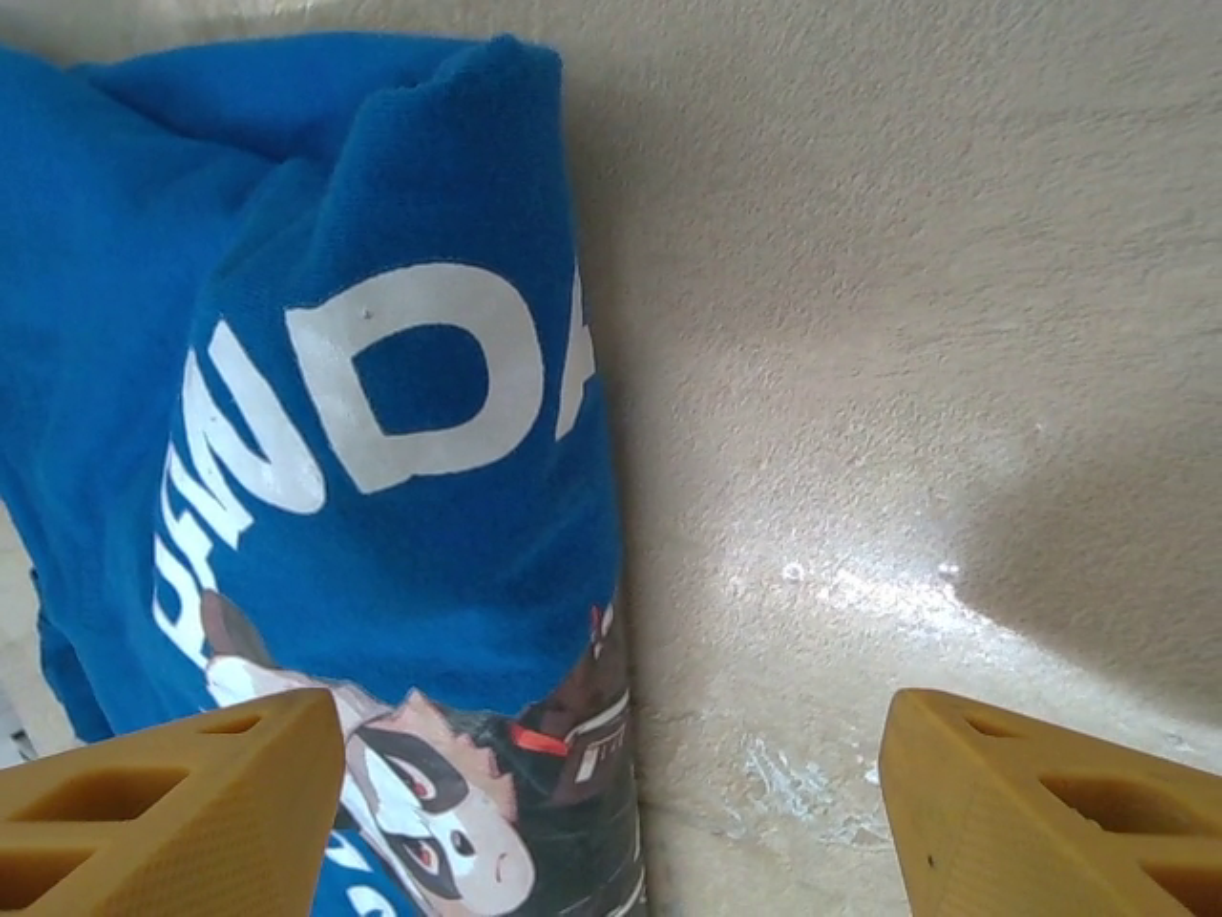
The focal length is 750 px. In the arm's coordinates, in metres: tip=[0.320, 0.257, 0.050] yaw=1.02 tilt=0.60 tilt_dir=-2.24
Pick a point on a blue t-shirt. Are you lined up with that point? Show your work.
Blue t-shirt: at (308, 457)
Going straight down, the gripper lands at: (746, 583)
Offset right in the picture ≈ -0.036 m
Offset up in the picture ≈ 0.032 m
Picture right, in the arm's axes = (cos(yaw), sin(yaw)) = (cos(1.02), sin(1.02)) = (0.523, 0.852)
Picture up, in the arm's axes = (-sin(yaw), cos(yaw)) = (-0.852, 0.523)
Move = offset right * picture right + offset up * picture up = -0.036 * (0.523, 0.852) + 0.032 * (-0.852, 0.523) = (-0.046, -0.014) m
Goal = tip + move = (0.320, 0.257) + (-0.046, -0.014) = (0.274, 0.243) m
Length of the move = sqrt((-0.046)^2 + (-0.014)^2) = 0.048 m
Lined up (within 0.02 m)? 0.048 >= 0.02, so no
